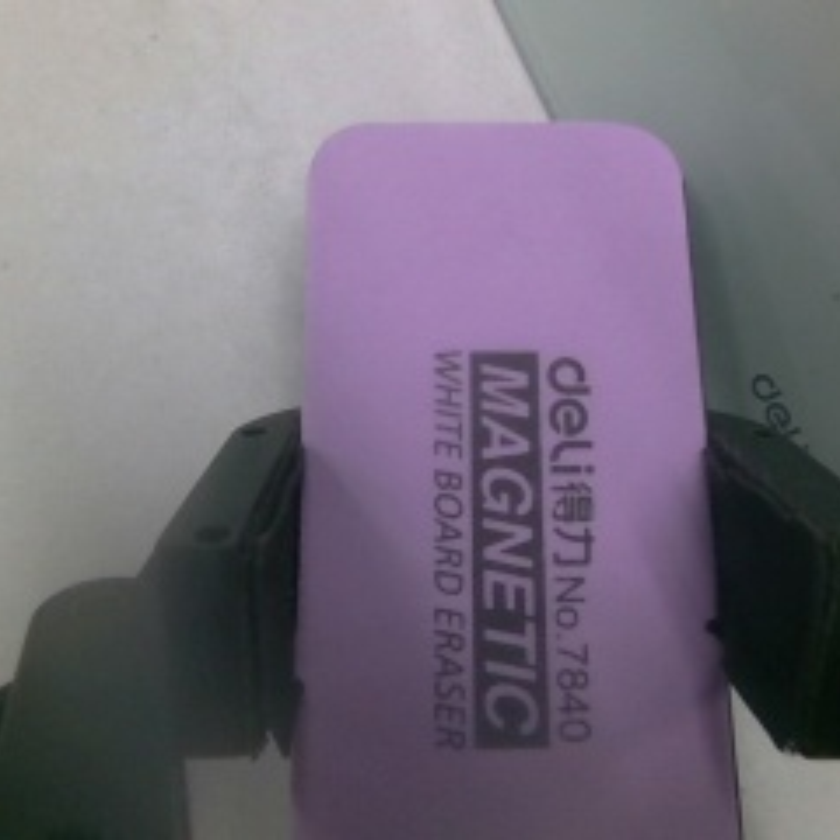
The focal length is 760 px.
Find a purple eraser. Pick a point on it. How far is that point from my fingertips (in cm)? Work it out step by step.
Where the fingertips would meet: at (489, 463), depth: about 11.2 cm
Purple eraser: at (516, 705), depth: about 7.8 cm
Ahead = object depth - fingertip depth = 7.8 - 11.2 = -3.4 cm
Right of the fingertips: about 0.0 cm
Down from the fingertips: about 2.3 cm
Total distance = sqrt(ahead^2 + right^2 + down^2) = sqrt((-3.4)^2 + 0.0^2 + 2.3^2) = 4.1 cm
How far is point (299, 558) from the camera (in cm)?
8.3
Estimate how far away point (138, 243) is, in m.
0.13
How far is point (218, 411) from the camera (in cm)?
12.0
